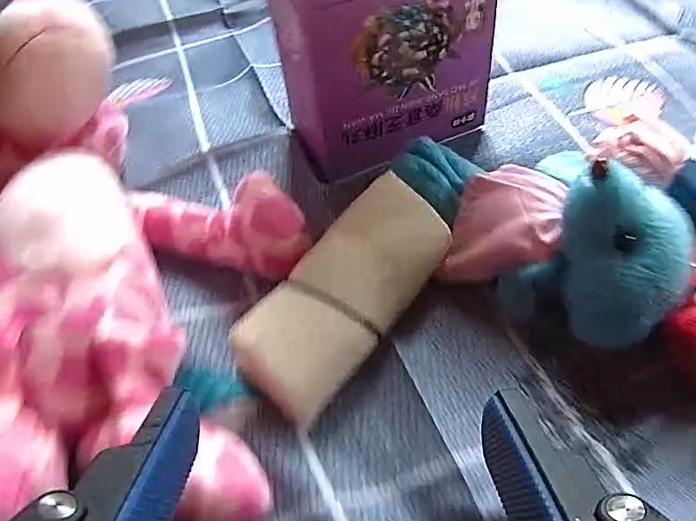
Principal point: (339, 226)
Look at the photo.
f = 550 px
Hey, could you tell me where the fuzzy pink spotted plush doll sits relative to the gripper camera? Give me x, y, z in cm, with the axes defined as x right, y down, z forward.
(-9.8, 1.3, 16.8)

